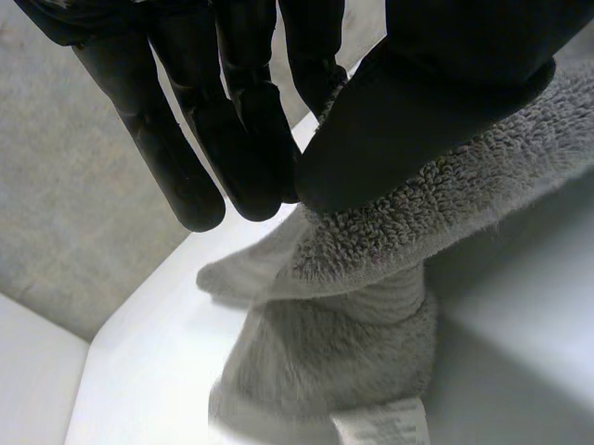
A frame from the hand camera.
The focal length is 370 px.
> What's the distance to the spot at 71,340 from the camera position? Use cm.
Around 62.6 centimeters.
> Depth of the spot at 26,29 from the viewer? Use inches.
Around 20.8 inches.
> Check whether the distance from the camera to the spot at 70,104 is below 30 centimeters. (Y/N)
N.
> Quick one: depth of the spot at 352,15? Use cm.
Around 70.1 centimeters.
